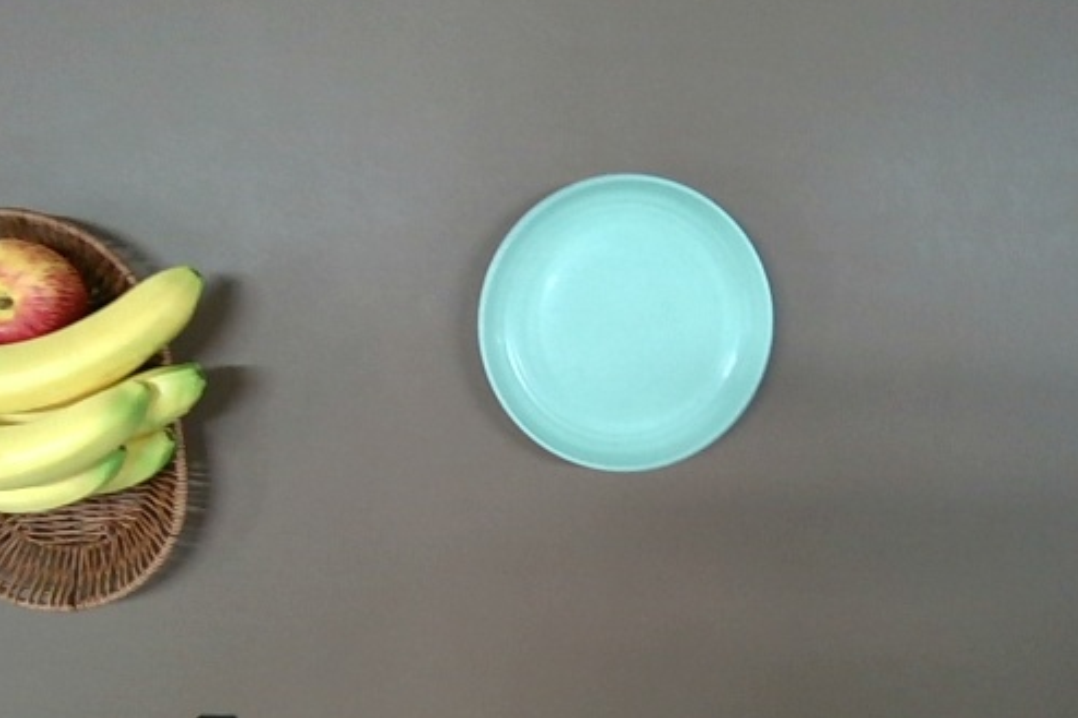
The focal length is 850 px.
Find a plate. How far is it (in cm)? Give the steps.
Position in the image: (629, 321)
Endpoints: (626, 175), (626, 472)
Apparent size = 472 − 175 = 297 px
Real size ≈ 20.0 cm
Depth = focal length × real size ÷ apparent size = 850 × 20.0 ÷ 297 = 57.2 cm
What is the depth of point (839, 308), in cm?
59.4
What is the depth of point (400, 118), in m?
0.57
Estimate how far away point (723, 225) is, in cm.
56.1
